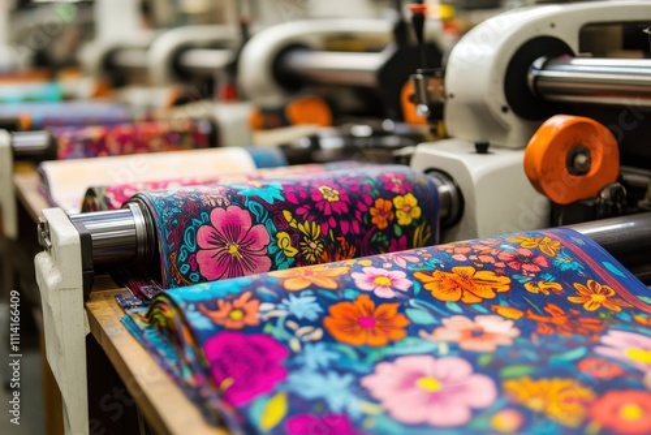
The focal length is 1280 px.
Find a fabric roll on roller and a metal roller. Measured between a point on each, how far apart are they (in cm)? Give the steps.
Fabric roll on roller: pixel (289, 220), depth ≈ 163.4 cm
Metal roller: pixel (141, 232), depth ≈ 157.9 cm
Difference across the image ≈ 18.2 cm
Depth difference = 163.4 − 157.9 = 5.5 cm
Straight-line distance = √(difference across the image² + depth difference²) = √(18.2² + 5.5²) = 19.0 cm
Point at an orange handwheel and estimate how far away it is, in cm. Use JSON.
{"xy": [572, 158], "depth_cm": 167.4}
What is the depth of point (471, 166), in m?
1.75
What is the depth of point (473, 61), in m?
1.85
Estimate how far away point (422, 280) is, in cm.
140.4
